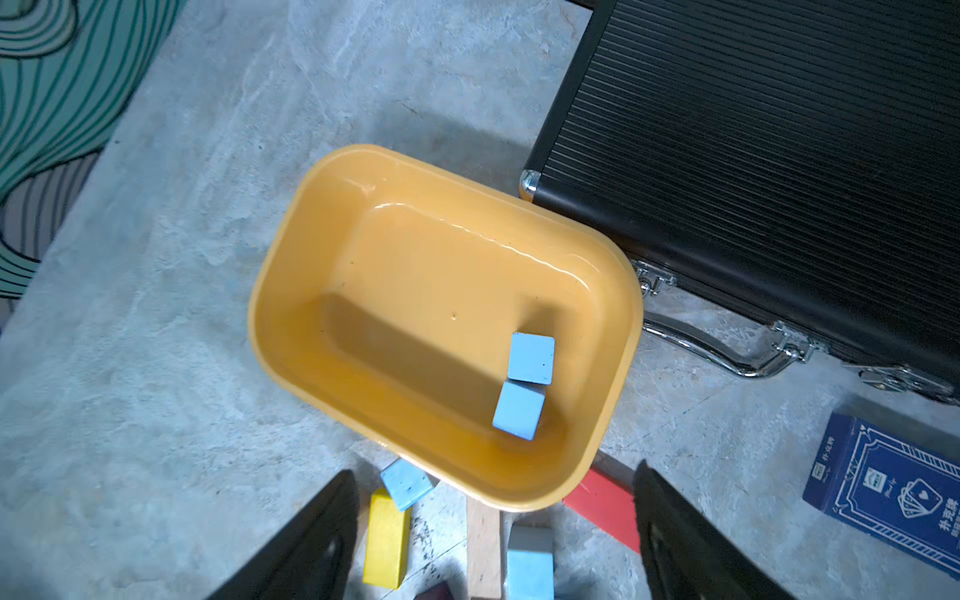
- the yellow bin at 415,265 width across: 162 millimetres
